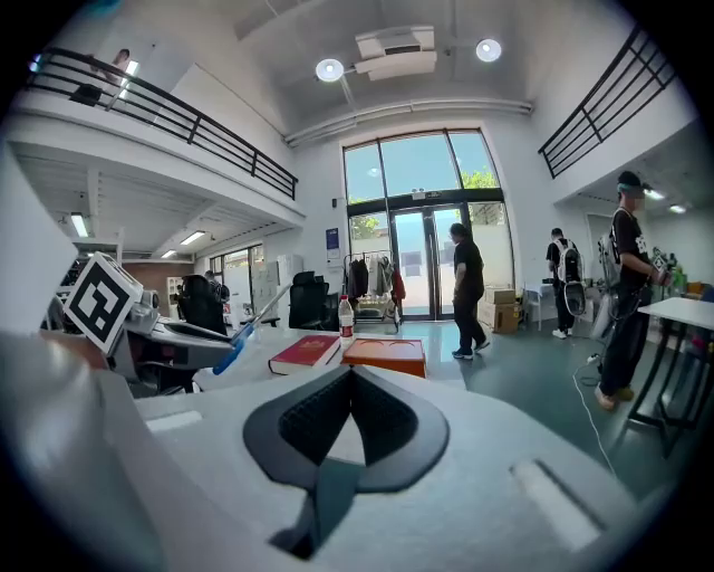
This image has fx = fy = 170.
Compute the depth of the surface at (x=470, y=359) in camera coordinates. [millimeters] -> The surface at (x=470, y=359) lies at roughly 1666 mm from the camera.
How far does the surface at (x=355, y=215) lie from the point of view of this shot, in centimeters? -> The surface at (x=355, y=215) sits 365.2 cm from the camera.
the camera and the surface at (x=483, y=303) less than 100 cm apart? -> no
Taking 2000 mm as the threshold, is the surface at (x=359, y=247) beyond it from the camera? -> yes
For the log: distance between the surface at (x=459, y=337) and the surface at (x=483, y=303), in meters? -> The direct distance between the surface at (x=459, y=337) and the surface at (x=483, y=303) works out to 0.935 m.
